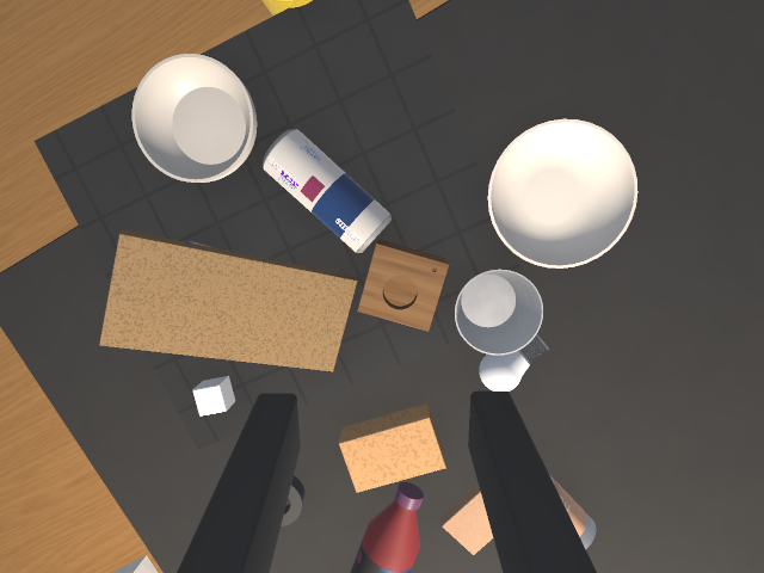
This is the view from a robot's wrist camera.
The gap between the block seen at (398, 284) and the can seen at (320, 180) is 0.4 cm.
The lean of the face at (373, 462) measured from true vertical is 90 deg.
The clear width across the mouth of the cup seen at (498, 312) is 8.1 cm.
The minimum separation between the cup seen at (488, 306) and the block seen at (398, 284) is 1.7 cm.
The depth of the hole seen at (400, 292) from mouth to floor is 1.8 cm.
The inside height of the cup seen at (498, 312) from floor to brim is 6.2 cm.
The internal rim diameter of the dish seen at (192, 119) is 11.5 cm.
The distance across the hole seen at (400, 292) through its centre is 3.4 cm.
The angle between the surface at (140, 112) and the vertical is 8 deg.
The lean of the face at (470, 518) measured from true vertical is 90 deg.
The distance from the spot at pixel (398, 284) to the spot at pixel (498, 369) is 13.5 cm.
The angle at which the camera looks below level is 81 deg.
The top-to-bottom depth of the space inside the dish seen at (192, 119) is 4.1 cm.
